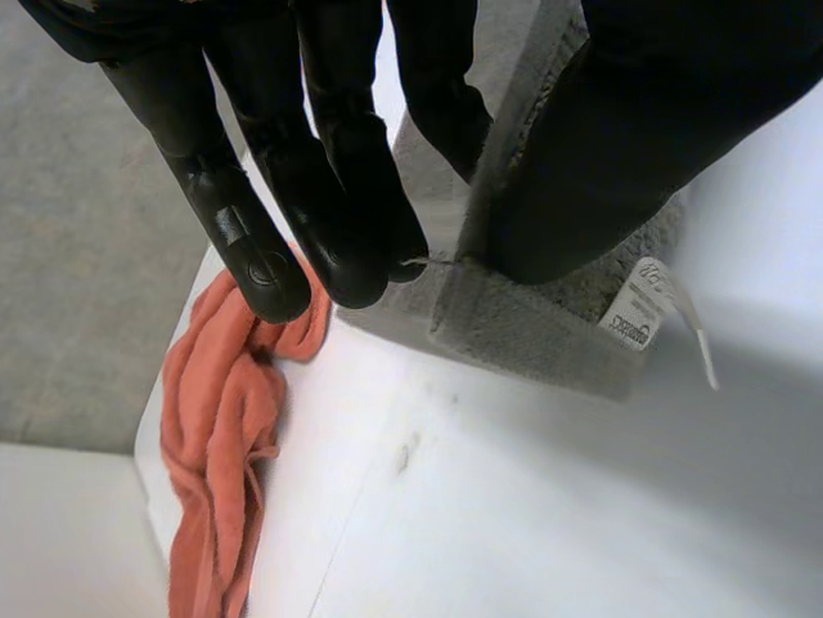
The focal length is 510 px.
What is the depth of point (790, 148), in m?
0.20
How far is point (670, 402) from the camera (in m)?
0.20
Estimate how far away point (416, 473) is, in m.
0.30
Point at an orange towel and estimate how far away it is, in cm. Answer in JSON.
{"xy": [224, 389], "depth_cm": 41.1}
